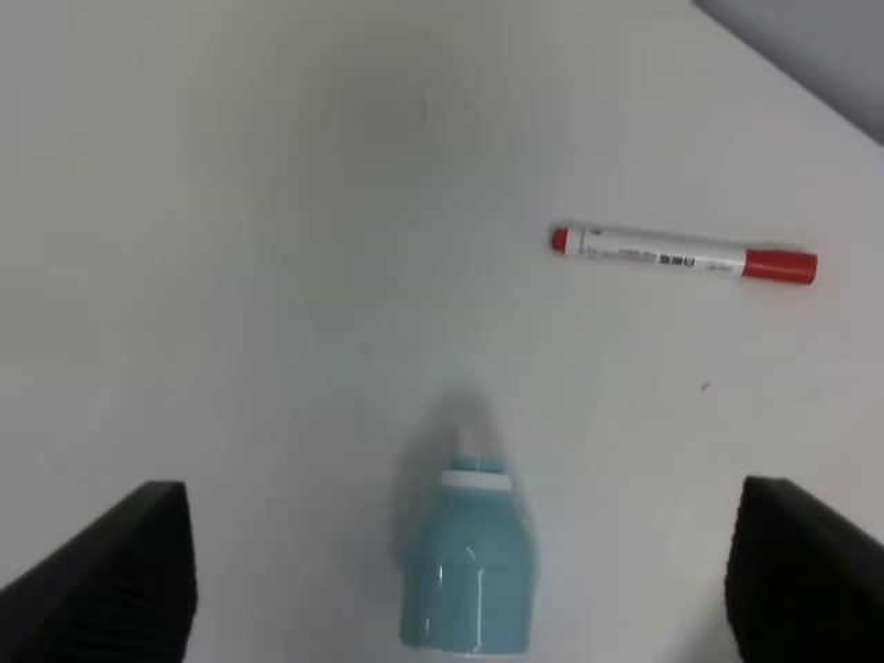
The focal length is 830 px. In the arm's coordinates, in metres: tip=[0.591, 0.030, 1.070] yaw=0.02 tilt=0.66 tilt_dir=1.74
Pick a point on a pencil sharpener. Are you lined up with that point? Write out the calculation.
Pencil sharpener: at (467, 578)
Where the gripper would land, going straight down: (517, 558)
Gap right in the image ≈ -0.022 m
Gap up in the image ≈ -0.009 m
Image right, in the arm's axes = (cos(yaw), sin(yaw)) = (cos(0.02), sin(0.02)) = (1.000, 0.020)
Image up, in the arm's axes = (-sin(yaw), cos(yaw)) = (-0.020, 1.000)
Move = gap right × image right + gap up × image up = -0.022 × (1.000, 0.020) + (-0.009) × (-0.020, 1.000) = (-0.022, -0.009) m
Goal = tip + move = (0.591, 0.030) + (-0.022, -0.009) = (0.569, 0.021) m
Length of the move = √((-0.022)² + (-0.009)²) = 0.024 m
Lined up (within 0.02 m)? 0.024 ≥ 0.02, so no
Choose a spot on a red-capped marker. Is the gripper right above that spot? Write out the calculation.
Red-capped marker: at (685, 253)
Where the gripper would land, going straight down: (517, 558)
Gap right in the image ≈ 0.097 m
Gap up in the image ≈ 0.163 m
Image right, in the arm's axes = (cos(yaw), sin(yaw)) = (cos(0.02), sin(0.02)) = (1.000, 0.020)
Image up, in the arm's axes = (-sin(yaw), cos(yaw)) = (-0.020, 1.000)
Move = gap right × image right + gap up × image up = 0.097 × (1.000, 0.020) + 0.163 × (-0.020, 1.000) = (0.094, 0.165) m
Goal = tip + move = (0.591, 0.030) + (0.094, 0.165) = (0.685, 0.195) m
Length of the move = √(0.094² + 0.165²) = 0.190 m
Lined up (within 0.02 m)? 0.190 ≥ 0.02, so no
